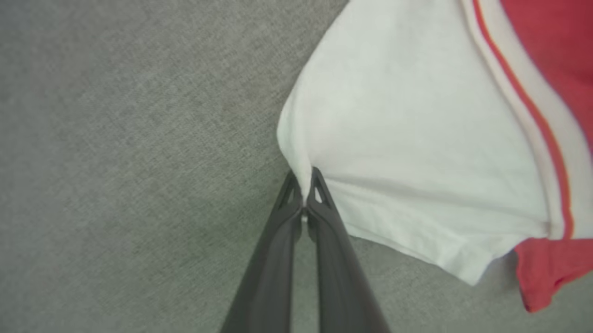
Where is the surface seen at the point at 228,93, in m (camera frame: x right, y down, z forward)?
(-0.030, -0.030, 0.102)

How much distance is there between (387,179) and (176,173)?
0.325 ft

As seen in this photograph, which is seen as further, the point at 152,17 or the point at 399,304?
the point at 399,304

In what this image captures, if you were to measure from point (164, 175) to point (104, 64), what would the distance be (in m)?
0.058

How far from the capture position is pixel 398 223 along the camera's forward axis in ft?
0.362

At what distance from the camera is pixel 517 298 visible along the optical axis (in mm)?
119

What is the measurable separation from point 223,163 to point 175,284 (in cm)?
7.1

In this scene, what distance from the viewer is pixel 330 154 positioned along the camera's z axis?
0.101 meters

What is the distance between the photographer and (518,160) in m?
0.104

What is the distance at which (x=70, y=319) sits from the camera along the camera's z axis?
118 mm

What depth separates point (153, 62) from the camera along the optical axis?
0.100 m

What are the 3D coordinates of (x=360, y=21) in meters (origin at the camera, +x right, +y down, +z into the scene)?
(0.028, -0.059, 0.096)

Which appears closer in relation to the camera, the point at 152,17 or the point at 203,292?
the point at 152,17

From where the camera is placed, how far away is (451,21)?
9.6 cm

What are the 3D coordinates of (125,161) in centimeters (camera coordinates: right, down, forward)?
(-8.1, 0.1, 10.6)

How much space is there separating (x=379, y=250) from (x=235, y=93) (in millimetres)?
104

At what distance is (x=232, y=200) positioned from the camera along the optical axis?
0.109m

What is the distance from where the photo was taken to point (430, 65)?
99mm

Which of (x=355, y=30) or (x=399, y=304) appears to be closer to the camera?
(x=355, y=30)

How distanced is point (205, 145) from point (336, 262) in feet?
0.252

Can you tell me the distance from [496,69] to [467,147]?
3.7 centimetres
